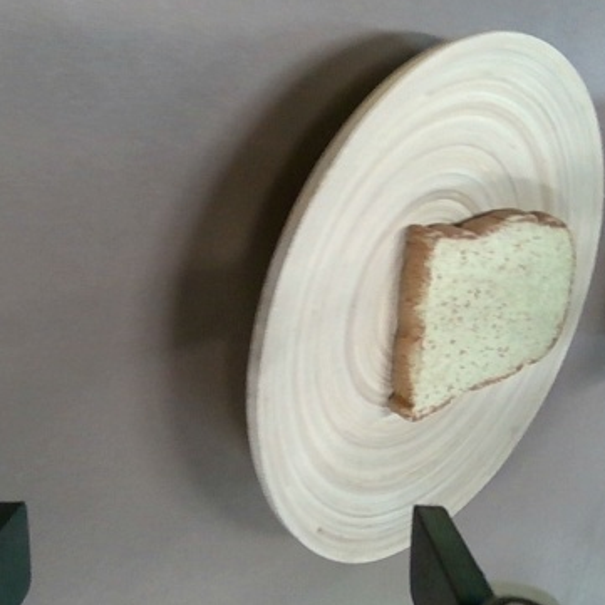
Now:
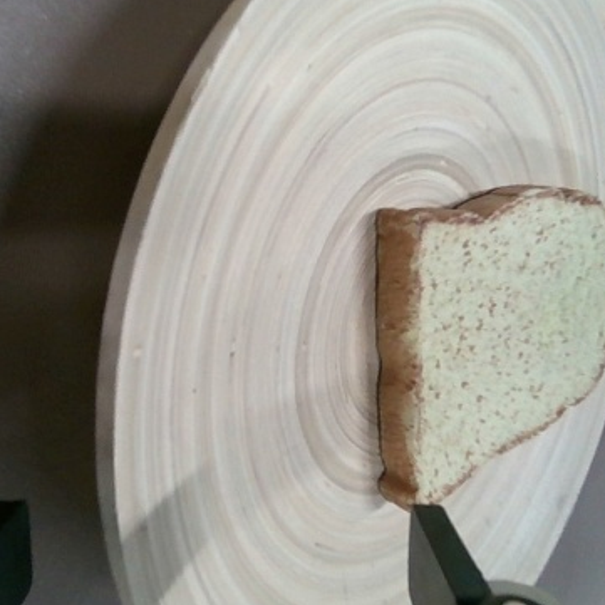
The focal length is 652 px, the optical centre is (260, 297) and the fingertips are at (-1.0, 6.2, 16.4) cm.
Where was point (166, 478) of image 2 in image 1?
[275, 377]
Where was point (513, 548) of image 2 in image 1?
[475, 458]
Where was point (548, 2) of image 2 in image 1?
[540, 93]
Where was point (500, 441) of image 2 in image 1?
[473, 382]
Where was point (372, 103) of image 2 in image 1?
[414, 161]
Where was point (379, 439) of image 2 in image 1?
[392, 371]
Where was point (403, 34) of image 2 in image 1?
[438, 121]
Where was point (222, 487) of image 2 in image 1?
[299, 387]
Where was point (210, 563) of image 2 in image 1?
[290, 427]
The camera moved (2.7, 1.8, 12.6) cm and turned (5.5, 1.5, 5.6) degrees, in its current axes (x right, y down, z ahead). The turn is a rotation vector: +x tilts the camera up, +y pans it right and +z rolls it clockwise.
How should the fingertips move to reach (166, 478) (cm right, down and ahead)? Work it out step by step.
In image 1: (275, 377)
Lens distortion: small
Corrected for the turn = (275, 377) rotated by (-5.5, -1.5, -5.6) degrees = (269, 440)
Shift in x = 269 - 166 = 103 px
Pixels from centre = 269 - 260 = 9 px
Depth = (focal length * move right - pixels from centre * move ahead) / shift = (652 * 2.7 - 9 * 12.6) / 103 = (1760.4 - 113.4) / 103 = 1647 / 103 = 16.0 cm
Right of the camera = (x - centre x) * depth / focal length = (166 - 260) * 16.0 / 652 = -2.3 cm
Down from the camera = (y - centre y) * depth / focal length = (478 - 297) * 16.0 / 652 = 4.4 cm
Offset = (right, down, depth) - fingertips = (-2.3, 4.4, 16.0) - (-1.0, 6.2, 16.4) = (-1.3, -1.8, -0.4) cm
Is that point where the fingertips would close? no
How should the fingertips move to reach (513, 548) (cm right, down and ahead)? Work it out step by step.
In image 1: (475, 458)
Lens distortion: small
Corrected for the turn = (475, 458) rotated by (-5.5, -1.5, -5.6) degrees = (480, 503)
Shift in y = 503 - 548 = -45 px
Pixels from centre = 503 - 297 = 206 px
Depth = (focal length * move down - pixels from centre * move ahead) / shift = (652 * 1.8 - 206 * 12.6) / (-45) = (1173.6 - 2595.6) / (-45) = -1422 / (-45) = 31.6 cm
Right of the camera: about 12.4 cm
Down from the camera: about 12.3 cm
Offset = (right, down, depth) - fingertips = (12.4, 12.3, 31.6) - (-1.0, 6.2, 16.4) = (13.4, 6.1, 15.2) cm
Is that point where the fingertips would close? no
